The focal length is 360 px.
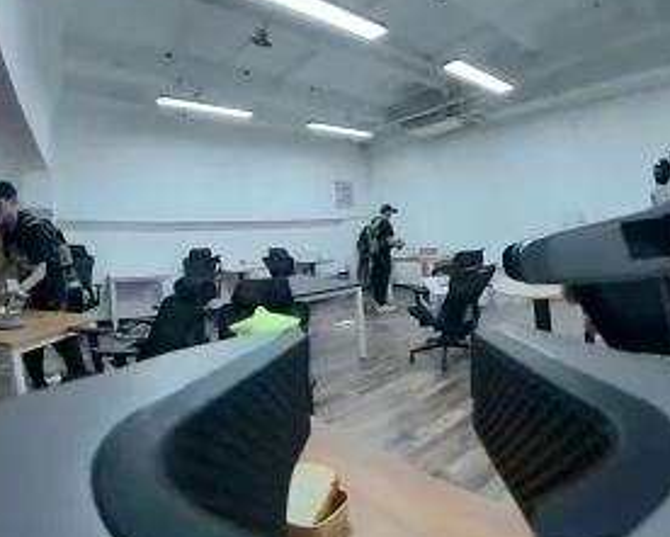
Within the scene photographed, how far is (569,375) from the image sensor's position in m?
0.063

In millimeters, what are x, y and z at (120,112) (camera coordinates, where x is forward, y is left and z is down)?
(4866, 3305, -2103)

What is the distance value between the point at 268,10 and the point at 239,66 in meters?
1.520

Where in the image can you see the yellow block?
[311, 506]

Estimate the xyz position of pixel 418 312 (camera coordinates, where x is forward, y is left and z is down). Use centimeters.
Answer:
(357.2, -79.6, 44.2)

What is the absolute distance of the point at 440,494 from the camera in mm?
684

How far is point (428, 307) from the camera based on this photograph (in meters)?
3.545

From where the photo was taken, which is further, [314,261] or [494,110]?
[314,261]

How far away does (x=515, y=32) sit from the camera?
11.888 ft

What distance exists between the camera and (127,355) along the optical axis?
185.3 cm

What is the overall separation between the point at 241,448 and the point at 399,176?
646.5 centimetres

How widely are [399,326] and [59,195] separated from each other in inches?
192.20

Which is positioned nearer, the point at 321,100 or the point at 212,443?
the point at 212,443

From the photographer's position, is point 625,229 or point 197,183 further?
point 197,183

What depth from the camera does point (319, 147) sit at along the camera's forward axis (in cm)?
633.3

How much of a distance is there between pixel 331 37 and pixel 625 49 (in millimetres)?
3760

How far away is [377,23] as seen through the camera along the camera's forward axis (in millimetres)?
2389

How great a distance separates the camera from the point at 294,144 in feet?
20.710
